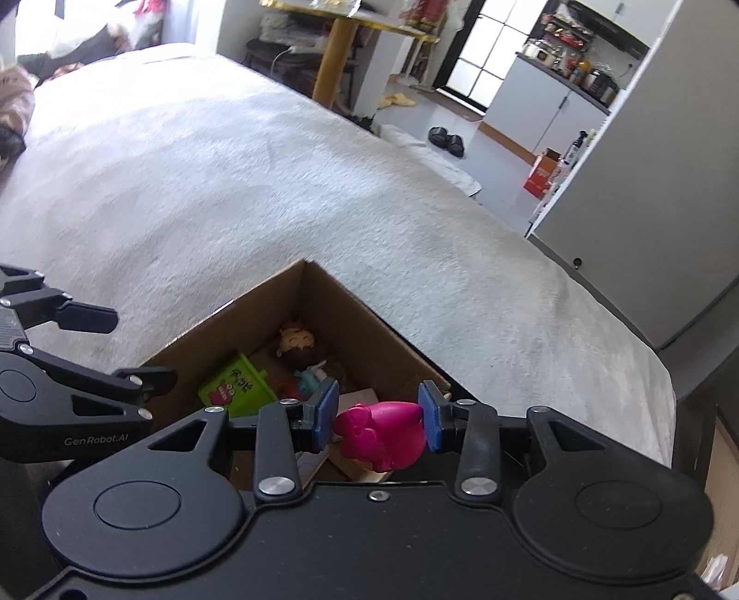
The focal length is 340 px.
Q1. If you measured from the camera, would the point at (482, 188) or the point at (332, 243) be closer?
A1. the point at (332, 243)

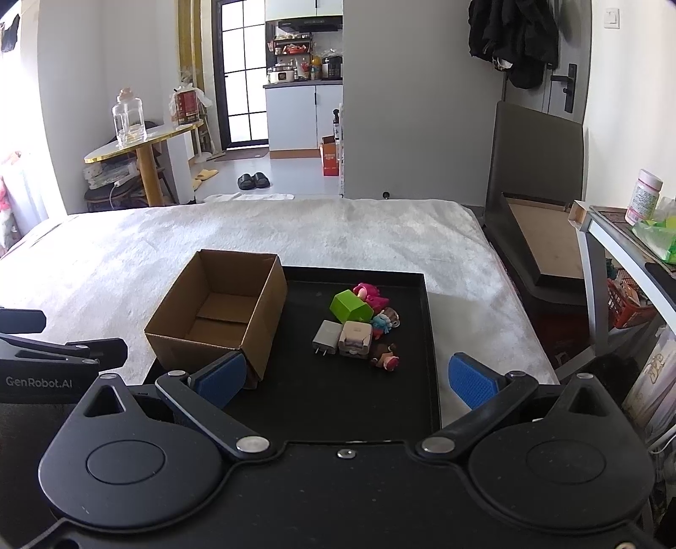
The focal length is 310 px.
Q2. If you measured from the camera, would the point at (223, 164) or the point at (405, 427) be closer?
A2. the point at (405, 427)

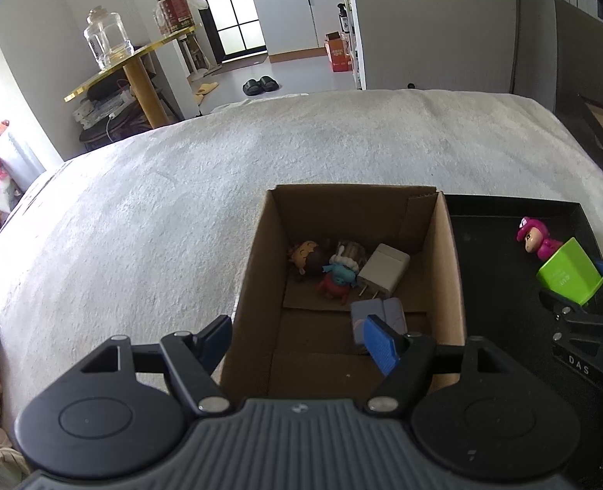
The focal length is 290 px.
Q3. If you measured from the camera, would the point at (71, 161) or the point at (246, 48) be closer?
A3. the point at (71, 161)

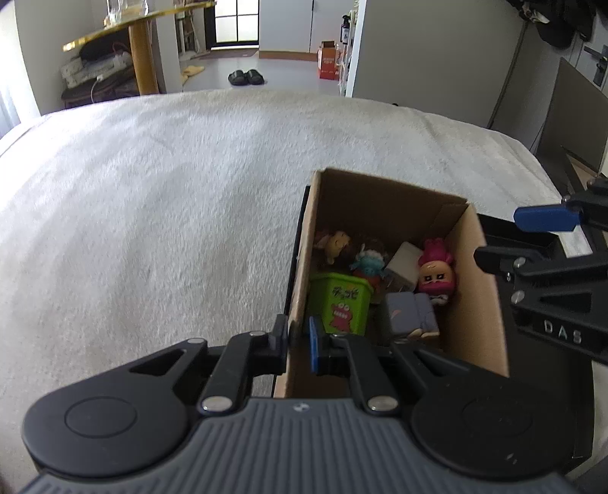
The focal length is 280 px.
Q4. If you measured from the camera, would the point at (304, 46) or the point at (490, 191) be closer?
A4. the point at (490, 191)

